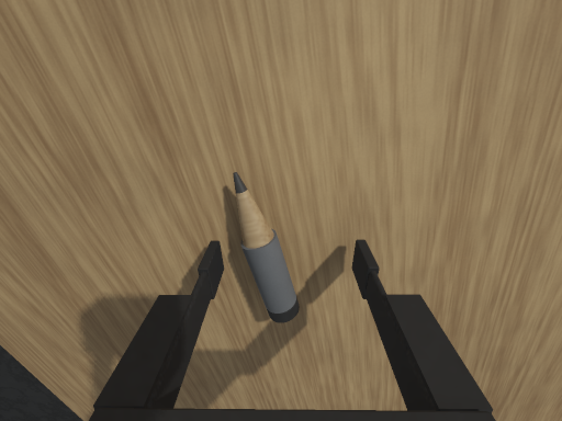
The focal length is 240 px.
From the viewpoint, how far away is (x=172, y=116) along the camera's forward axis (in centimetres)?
10.7

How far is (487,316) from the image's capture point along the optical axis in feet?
0.526

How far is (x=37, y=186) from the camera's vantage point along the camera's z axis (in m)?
0.123

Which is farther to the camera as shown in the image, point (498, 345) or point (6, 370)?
point (6, 370)

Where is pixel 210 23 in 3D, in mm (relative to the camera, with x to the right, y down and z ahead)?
(-27, -71, 92)

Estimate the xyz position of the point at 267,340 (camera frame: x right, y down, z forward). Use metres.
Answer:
(-0.010, 0.093, 0.175)

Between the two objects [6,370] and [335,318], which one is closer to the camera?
[335,318]

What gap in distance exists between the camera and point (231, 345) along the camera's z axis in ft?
0.583

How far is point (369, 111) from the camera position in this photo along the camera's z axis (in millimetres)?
105

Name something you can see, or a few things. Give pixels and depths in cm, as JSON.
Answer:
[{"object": "marker", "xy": [265, 258], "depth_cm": 11.8}]

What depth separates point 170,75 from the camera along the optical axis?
0.328 ft

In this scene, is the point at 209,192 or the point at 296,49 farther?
the point at 209,192

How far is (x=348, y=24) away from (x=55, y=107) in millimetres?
127

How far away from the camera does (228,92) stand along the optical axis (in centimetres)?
10.3

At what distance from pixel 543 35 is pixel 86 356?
1.047 ft

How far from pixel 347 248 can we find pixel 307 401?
162mm

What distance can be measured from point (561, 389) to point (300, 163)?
0.936 feet

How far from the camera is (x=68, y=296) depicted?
15.8cm
